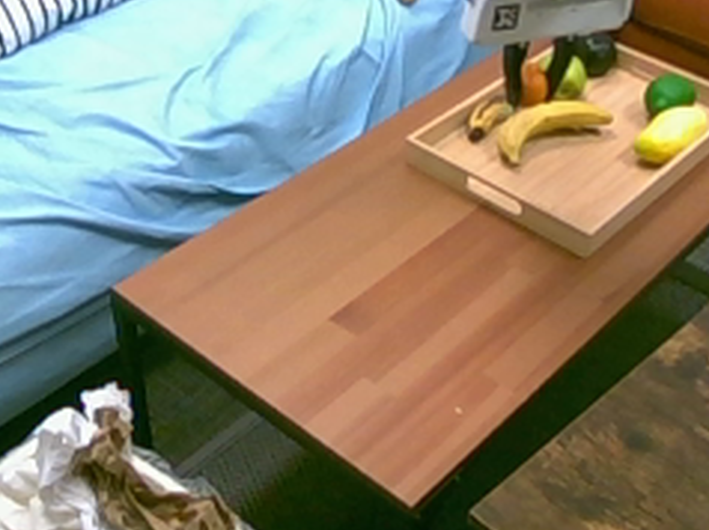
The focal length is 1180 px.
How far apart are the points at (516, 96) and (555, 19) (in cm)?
10.6
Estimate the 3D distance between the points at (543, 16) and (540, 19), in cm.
0.5
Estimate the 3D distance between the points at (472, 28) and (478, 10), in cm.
2.2
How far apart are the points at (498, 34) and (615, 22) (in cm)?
14.9
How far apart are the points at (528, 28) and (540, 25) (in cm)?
1.5
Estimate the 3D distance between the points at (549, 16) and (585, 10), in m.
0.045
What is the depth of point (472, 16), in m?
1.276
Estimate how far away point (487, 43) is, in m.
1.295
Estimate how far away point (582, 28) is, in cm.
133.3
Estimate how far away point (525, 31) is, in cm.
130.6
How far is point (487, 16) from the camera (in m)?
1.274
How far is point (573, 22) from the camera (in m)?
1.324
